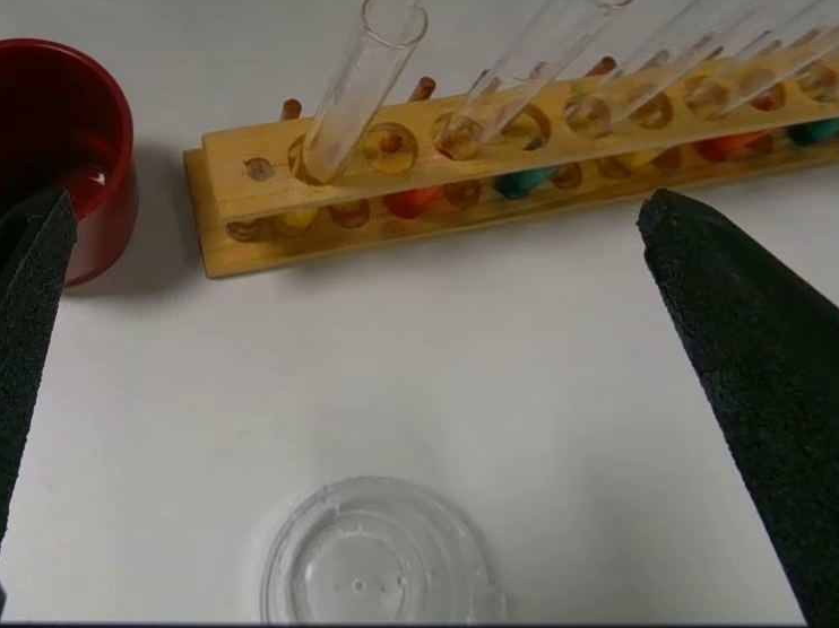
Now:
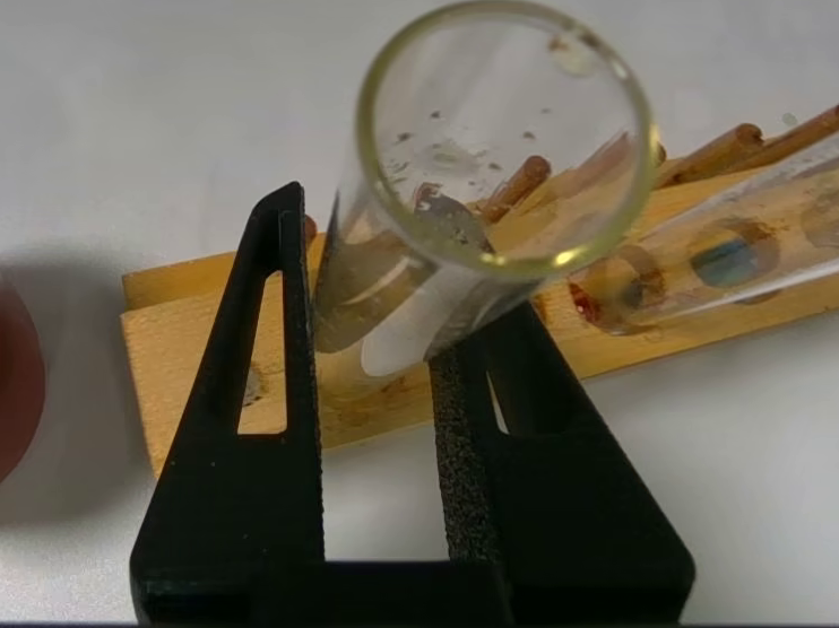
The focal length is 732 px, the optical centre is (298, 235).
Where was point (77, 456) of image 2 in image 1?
[152, 258]
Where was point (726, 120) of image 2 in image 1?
hidden
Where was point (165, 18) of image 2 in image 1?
[209, 1]
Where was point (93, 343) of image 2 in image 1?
[162, 195]
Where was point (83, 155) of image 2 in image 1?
[156, 83]
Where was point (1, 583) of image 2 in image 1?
[107, 324]
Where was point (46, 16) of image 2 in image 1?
out of view
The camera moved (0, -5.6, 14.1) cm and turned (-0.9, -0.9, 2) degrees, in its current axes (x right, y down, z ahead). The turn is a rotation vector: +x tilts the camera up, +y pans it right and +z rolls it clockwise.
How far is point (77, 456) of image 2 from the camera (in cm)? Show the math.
Same point in image 1: (152, 258)
Lens distortion: small
With the camera's turn undone = (152, 258) rotated by (0.9, 0.9, -2) degrees = (165, 251)
Shift in y = 251 - 456 = -205 px
Pixels from centre = 251 - 235 = 16 px
Depth = (focal length * move down - pixels from centre * move ahead) / shift = (732 * (-5.6) - 16 * 14.1) / (-205) = (-4099.2 - 225.6) / (-205) = -4324.8 / (-205) = 21.1 cm
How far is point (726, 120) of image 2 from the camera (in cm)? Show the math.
Same point in image 1: hidden, so can't triangulate
Depth by eye ≈ 27.0 cm
